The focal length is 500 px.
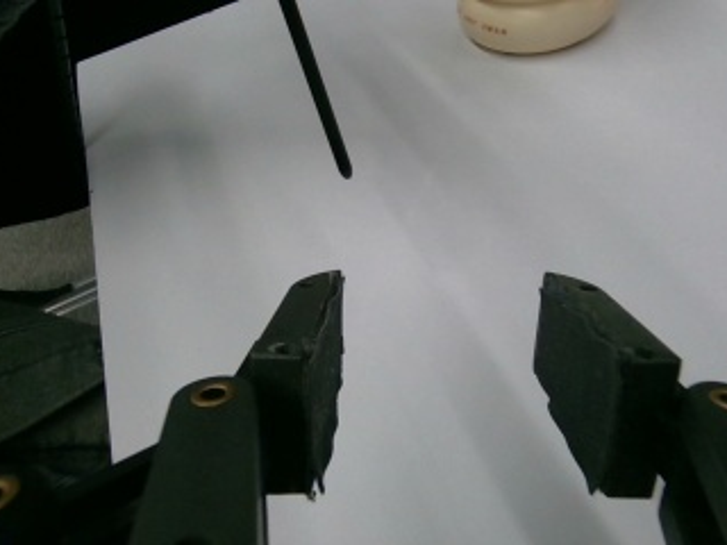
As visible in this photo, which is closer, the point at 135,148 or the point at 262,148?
the point at 262,148

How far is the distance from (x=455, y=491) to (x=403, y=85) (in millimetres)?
254

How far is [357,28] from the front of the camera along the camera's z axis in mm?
388

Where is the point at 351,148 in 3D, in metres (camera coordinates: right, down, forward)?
(-0.007, -0.075, 0.298)

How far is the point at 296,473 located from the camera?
0.075m

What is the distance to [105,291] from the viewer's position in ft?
0.908

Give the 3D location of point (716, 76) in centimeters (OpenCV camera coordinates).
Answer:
(19.3, -10.8, 25.7)

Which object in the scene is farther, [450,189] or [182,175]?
[182,175]

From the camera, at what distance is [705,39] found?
277mm

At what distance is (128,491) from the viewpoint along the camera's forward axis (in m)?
0.066

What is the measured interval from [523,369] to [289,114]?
23.6 cm

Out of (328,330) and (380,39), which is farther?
(380,39)

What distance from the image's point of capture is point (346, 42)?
1.243ft

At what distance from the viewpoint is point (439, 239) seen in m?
0.238

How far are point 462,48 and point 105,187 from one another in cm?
25.8

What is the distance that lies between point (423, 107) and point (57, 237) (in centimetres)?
132.3

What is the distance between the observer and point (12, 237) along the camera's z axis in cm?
137.2

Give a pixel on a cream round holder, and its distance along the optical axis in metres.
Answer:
(530, 28), 0.290 metres
